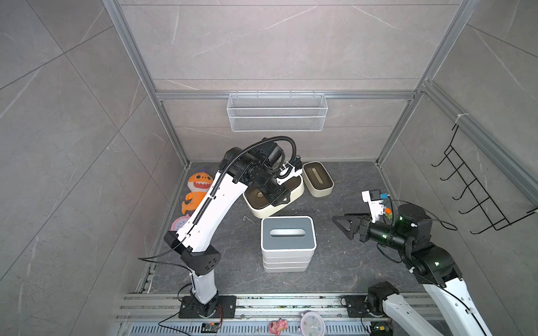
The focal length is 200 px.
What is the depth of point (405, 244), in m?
0.487
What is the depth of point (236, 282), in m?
0.808
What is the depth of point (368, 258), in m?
0.870
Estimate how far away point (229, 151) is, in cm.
46.0
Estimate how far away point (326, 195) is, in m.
1.061
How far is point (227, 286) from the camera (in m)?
0.799
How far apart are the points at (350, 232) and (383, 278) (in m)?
0.438
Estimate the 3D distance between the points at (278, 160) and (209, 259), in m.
0.295
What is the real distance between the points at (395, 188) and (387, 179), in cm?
7.2
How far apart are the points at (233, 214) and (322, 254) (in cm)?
45.4
